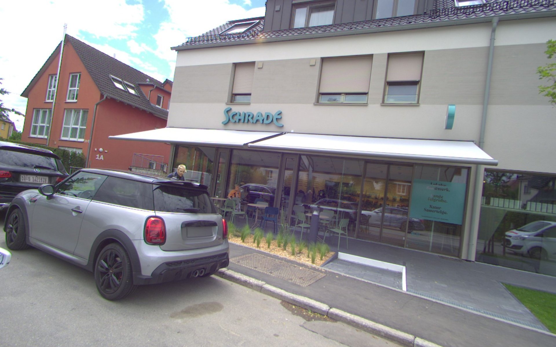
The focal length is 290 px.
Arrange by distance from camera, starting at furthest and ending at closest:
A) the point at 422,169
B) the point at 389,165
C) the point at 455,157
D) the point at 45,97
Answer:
1. the point at 45,97
2. the point at 422,169
3. the point at 389,165
4. the point at 455,157

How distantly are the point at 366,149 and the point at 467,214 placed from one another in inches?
148

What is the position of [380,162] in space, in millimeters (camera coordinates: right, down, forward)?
(3476, -614, 9821)

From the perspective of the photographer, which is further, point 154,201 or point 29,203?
point 29,203

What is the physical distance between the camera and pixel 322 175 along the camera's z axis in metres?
17.5

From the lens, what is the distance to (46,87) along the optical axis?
2234 centimetres

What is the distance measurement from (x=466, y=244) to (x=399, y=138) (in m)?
3.58

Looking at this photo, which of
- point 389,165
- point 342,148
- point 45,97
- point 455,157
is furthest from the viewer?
point 45,97

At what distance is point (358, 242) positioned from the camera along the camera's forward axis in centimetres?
917

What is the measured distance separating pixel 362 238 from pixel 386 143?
3.27 m

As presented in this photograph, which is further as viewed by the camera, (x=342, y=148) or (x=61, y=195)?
(x=342, y=148)

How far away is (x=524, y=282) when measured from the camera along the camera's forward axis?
6.48 meters

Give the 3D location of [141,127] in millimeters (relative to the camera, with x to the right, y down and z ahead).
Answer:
(-10886, -4112, 22612)

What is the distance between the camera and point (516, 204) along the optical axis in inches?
330

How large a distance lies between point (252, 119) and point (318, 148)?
4.70 meters

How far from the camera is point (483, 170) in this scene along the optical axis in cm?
828

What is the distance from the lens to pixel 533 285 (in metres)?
6.29

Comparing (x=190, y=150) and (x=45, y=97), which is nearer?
(x=190, y=150)

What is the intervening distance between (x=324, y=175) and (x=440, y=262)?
10.2 m

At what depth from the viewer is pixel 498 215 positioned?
9.49 m

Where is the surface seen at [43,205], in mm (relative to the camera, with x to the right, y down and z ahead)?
(-3371, 334, 4090)

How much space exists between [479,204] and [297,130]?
6160 mm

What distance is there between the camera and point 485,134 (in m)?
8.24
